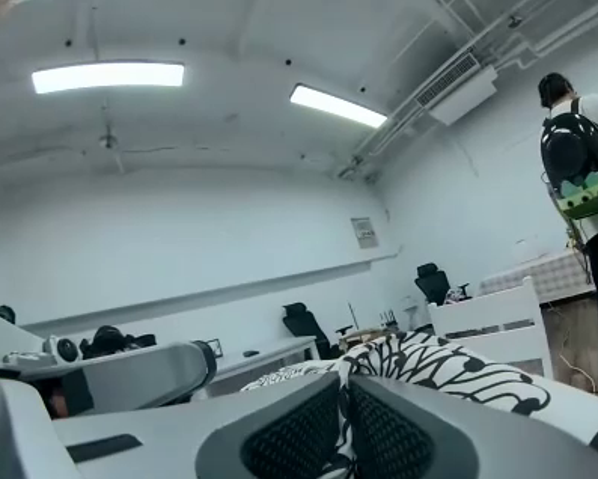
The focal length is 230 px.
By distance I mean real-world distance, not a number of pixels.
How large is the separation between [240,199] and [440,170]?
295.8 centimetres

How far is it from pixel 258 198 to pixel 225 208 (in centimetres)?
47.1

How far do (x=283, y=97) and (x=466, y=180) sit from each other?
8.847 ft

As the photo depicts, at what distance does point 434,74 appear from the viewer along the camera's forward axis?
6.270ft

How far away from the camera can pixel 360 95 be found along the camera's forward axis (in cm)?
269.1

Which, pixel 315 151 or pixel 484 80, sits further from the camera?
pixel 315 151

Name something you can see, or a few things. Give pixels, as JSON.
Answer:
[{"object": "cushion", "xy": [497, 386]}]

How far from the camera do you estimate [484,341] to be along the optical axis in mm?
514

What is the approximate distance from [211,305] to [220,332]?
307mm

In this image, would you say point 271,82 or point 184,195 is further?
point 184,195

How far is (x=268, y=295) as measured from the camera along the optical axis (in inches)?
106.49

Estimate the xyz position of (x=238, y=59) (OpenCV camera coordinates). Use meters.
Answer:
(-0.659, -1.756, 1.953)

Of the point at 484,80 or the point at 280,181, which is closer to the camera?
the point at 484,80

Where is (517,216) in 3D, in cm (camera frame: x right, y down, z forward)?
(274.5, -36.1, 205.7)

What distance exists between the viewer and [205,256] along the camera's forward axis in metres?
2.523

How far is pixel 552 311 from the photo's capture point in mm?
1520

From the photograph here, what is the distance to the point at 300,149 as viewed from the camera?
3.231 metres

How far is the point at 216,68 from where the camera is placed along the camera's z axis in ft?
6.483
